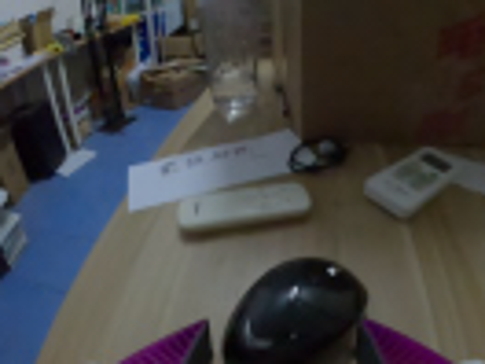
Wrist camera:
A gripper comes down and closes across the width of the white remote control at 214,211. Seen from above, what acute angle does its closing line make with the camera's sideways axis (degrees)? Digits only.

89

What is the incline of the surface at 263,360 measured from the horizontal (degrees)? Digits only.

55

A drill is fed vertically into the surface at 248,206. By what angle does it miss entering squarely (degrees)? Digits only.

1

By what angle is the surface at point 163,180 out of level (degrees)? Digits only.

2

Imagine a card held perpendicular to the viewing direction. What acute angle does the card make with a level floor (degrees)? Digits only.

56

